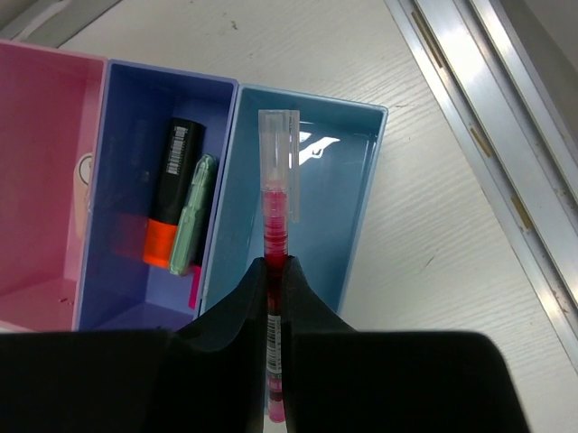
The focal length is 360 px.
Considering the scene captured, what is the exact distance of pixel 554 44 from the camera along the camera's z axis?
0.222 m

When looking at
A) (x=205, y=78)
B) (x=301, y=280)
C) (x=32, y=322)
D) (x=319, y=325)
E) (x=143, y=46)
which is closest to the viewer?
(x=319, y=325)

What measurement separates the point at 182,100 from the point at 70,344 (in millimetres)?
242

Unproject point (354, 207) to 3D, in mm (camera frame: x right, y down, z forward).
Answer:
(42, -7, 239)

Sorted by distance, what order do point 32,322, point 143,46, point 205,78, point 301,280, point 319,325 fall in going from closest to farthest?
point 319,325, point 301,280, point 205,78, point 32,322, point 143,46

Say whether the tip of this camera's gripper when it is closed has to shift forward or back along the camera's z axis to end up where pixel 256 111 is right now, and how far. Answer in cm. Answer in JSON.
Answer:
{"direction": "forward", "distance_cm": 5.0}

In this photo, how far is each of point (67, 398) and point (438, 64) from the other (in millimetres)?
264

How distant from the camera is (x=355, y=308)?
0.250m

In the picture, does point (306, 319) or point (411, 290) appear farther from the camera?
point (411, 290)

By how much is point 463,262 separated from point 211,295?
0.163 m

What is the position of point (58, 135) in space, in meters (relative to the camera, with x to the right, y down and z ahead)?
(-0.165, -0.059, 0.250)

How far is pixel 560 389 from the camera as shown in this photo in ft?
0.759

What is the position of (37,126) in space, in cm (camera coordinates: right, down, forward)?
(-16.7, -6.1, 23.3)

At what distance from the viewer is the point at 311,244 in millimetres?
247

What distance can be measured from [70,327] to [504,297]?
0.278 metres

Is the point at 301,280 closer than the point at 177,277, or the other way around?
the point at 301,280

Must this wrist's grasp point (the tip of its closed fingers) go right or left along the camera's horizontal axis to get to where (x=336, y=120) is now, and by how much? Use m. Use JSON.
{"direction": "right", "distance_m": 0.033}

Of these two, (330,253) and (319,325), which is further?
(330,253)

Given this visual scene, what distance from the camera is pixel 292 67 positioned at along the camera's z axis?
0.793ft

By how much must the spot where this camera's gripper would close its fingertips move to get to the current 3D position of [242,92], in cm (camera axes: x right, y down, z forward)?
(-1.9, -8.2, 2.6)

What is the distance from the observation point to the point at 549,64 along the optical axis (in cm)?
22.2

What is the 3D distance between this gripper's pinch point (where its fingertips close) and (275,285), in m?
0.039

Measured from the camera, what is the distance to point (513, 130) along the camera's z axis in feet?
0.745

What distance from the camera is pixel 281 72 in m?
0.243

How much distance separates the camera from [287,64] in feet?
0.795

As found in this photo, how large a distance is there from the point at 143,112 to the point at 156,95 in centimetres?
1.6

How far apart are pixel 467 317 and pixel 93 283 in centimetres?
24.0
